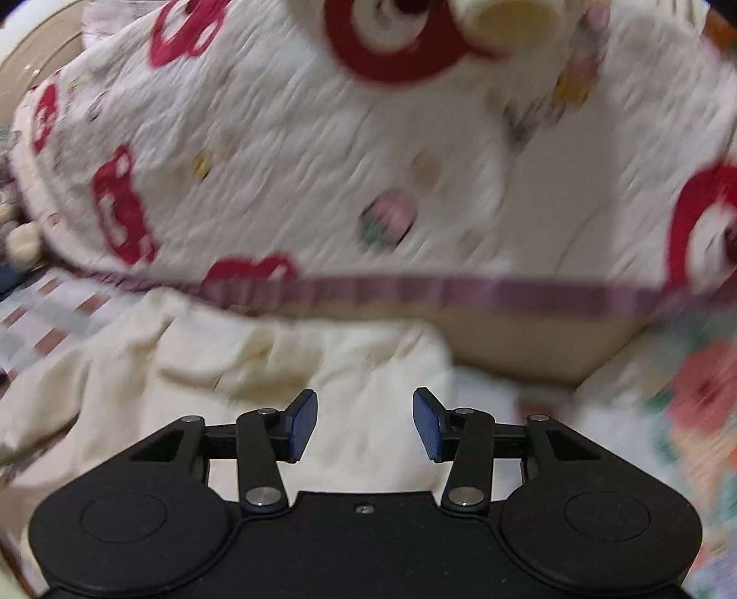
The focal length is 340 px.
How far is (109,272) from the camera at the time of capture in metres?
0.62

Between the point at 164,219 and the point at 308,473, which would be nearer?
the point at 308,473

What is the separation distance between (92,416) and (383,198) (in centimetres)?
46.0

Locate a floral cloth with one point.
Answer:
(700, 392)

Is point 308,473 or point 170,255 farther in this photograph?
point 170,255

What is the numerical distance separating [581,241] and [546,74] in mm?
194

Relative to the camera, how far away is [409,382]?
39.9 centimetres

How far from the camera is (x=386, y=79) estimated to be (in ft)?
1.04

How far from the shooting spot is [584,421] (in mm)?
388

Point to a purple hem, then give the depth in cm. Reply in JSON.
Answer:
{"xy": [461, 290], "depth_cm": 41.3}

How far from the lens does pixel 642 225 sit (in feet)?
0.95

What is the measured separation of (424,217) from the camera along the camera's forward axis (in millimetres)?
389

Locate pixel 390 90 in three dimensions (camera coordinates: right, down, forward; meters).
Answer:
(0.026, -0.255, 0.322)

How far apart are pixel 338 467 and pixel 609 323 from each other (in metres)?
0.39

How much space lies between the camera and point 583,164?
29.3 centimetres

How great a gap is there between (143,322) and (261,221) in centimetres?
24.5

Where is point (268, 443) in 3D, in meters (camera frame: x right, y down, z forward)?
(-0.024, 0.030, 0.077)

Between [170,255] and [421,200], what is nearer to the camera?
[421,200]

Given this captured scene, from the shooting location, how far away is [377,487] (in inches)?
12.18
